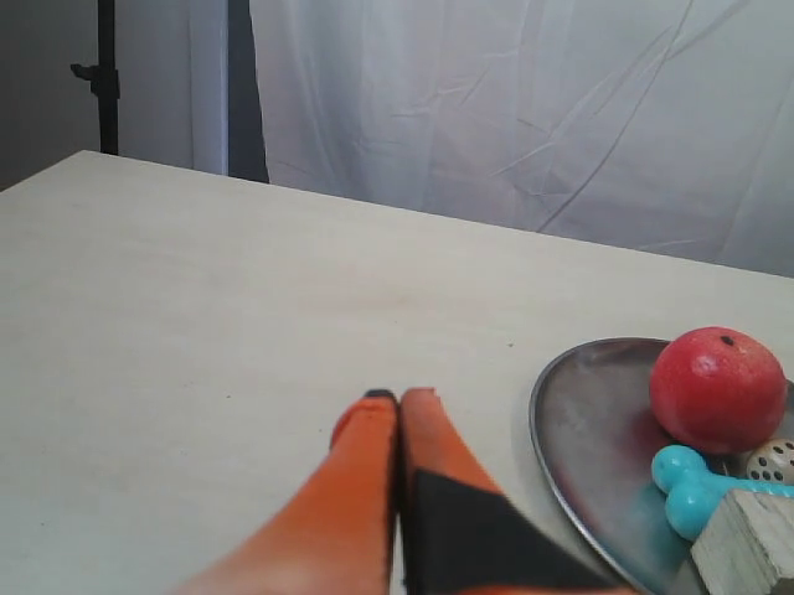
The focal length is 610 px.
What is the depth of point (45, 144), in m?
1.012
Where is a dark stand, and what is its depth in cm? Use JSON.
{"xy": [107, 74], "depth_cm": 88.6}
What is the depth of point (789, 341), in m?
0.571
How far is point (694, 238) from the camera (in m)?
0.839
